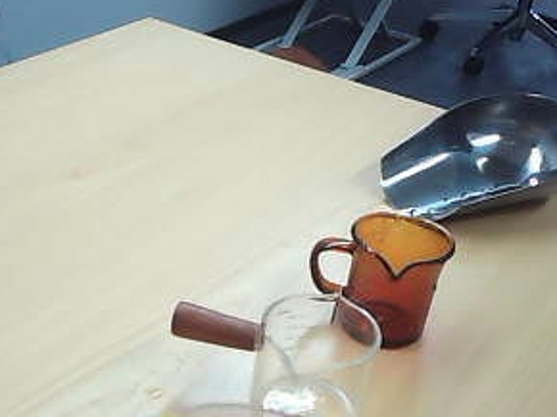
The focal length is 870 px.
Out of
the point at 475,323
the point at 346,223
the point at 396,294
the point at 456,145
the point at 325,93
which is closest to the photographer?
the point at 396,294

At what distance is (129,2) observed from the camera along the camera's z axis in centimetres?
277.8

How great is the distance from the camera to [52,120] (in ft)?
2.415

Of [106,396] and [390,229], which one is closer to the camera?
[106,396]

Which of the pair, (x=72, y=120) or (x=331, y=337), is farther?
(x=72, y=120)

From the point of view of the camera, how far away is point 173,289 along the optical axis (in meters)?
0.541

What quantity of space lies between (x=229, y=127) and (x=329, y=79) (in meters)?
0.170

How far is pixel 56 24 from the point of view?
2.521 metres

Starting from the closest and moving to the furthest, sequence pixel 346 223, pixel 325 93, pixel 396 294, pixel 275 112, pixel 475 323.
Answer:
pixel 396 294, pixel 475 323, pixel 346 223, pixel 275 112, pixel 325 93

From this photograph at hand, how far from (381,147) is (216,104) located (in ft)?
0.513

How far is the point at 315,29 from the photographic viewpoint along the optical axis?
354.0 cm

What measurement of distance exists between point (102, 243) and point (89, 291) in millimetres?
57

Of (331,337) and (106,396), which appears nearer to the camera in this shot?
(106,396)

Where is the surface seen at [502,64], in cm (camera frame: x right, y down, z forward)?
(83.2, -53.2, 342.9)

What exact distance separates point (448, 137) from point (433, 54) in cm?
280.0

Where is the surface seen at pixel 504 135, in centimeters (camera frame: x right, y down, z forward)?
(18.2, -5.8, 73.6)

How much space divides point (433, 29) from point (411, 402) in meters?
3.233

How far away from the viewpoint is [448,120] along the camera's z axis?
0.737 metres

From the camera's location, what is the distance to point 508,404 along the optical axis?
0.484 meters

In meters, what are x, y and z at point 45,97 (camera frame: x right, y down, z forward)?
(-0.207, -0.099, 0.775)

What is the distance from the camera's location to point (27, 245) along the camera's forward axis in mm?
562

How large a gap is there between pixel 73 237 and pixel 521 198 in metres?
0.332

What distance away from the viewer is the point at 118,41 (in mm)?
925
